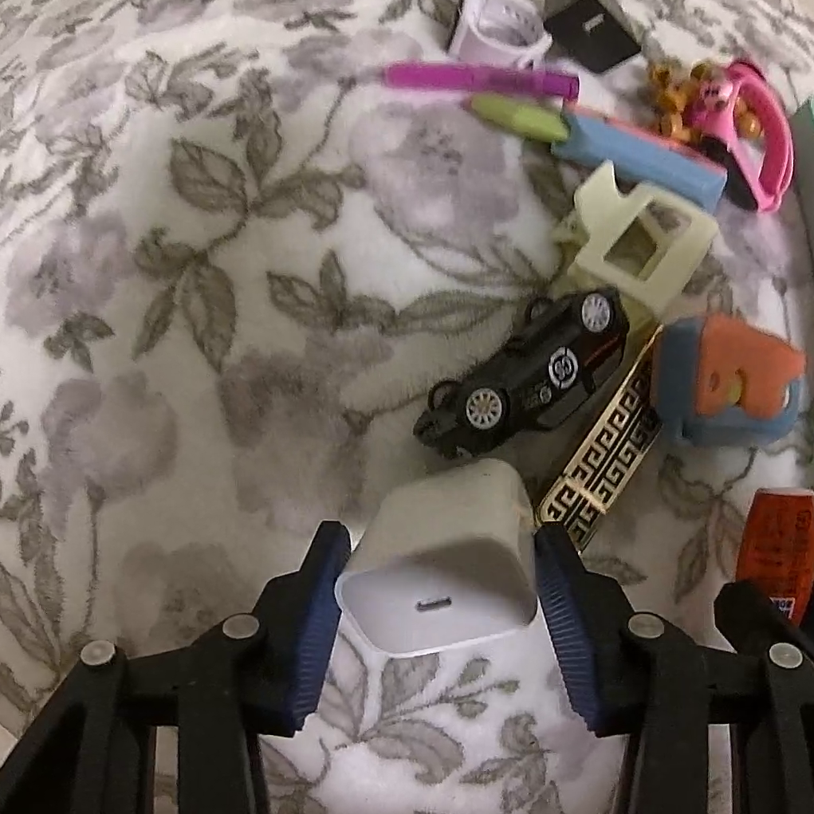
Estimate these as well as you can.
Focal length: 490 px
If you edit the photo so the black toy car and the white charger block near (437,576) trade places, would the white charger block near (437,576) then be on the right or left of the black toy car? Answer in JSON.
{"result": "right"}

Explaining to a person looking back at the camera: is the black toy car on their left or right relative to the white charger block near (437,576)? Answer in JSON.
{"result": "left"}

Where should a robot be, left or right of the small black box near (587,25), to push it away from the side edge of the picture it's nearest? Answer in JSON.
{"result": "right"}

